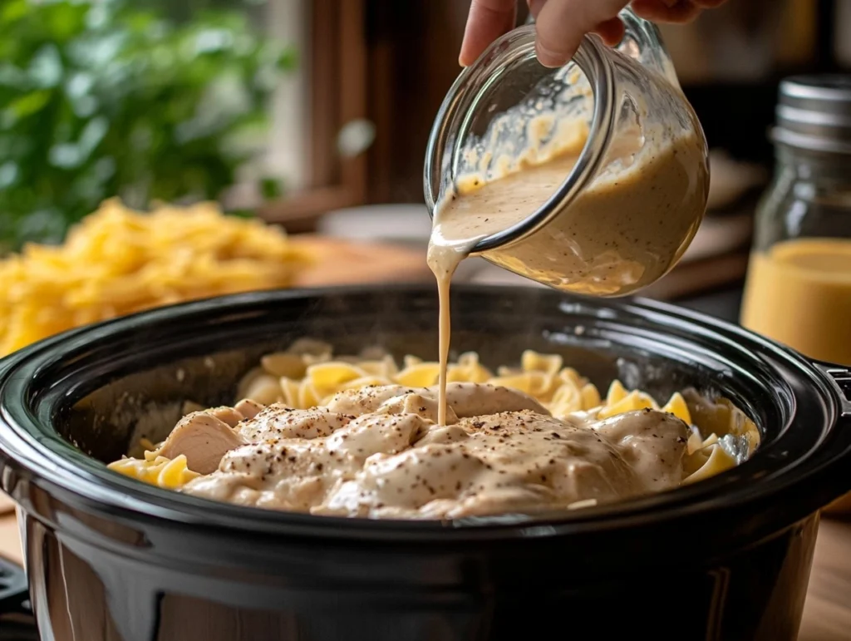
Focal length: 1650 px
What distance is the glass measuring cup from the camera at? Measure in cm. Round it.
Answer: I'd estimate 59 cm.
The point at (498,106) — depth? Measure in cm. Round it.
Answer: The camera is 69 cm from the point at (498,106).
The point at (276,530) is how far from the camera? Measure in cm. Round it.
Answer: Roughly 47 cm.
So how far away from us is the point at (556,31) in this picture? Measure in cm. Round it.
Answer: About 59 cm.
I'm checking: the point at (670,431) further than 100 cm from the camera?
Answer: No.
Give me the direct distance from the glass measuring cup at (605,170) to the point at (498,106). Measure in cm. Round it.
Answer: I get 10 cm.
